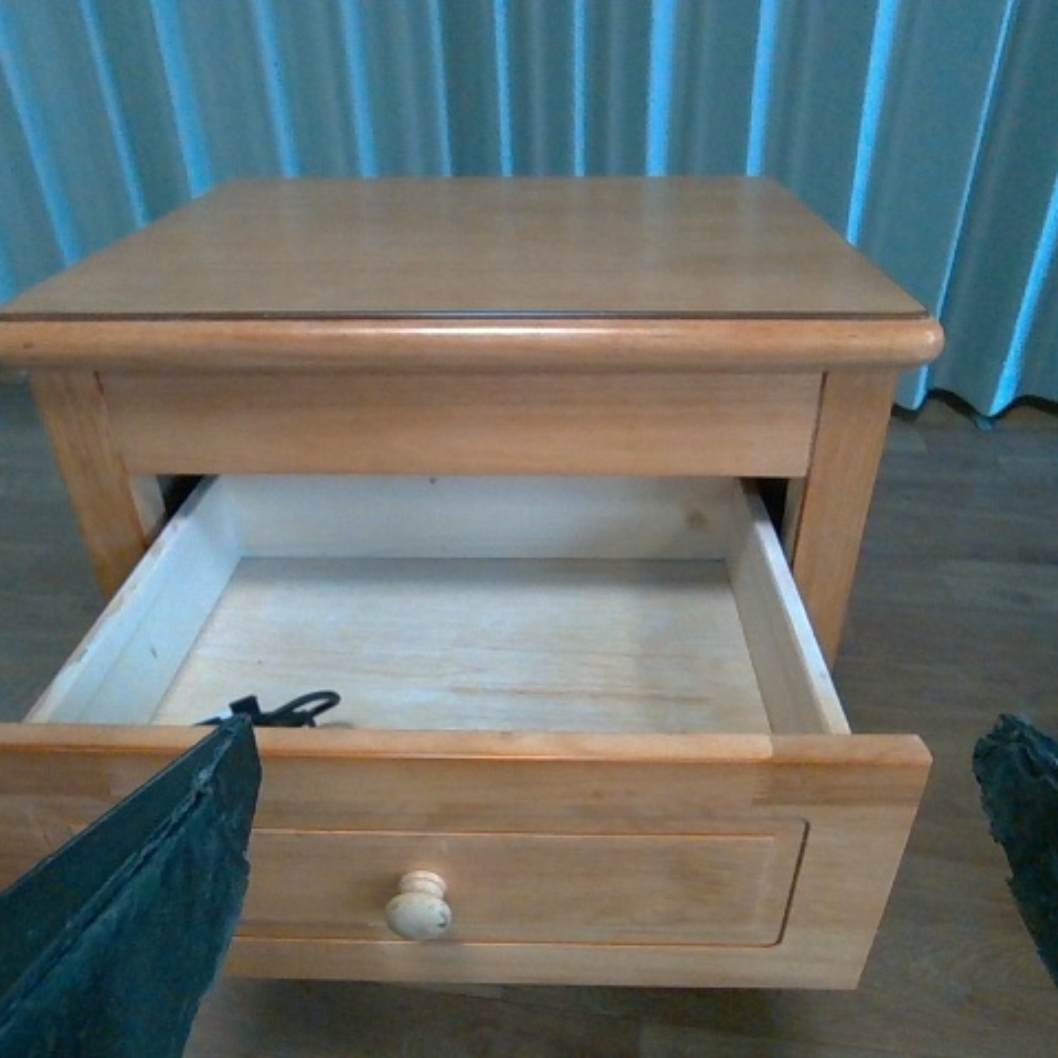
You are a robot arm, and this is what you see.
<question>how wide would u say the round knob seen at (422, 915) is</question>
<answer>2.3 cm</answer>
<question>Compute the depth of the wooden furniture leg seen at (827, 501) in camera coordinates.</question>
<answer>It's roughly 48.0 cm from the lens.</answer>
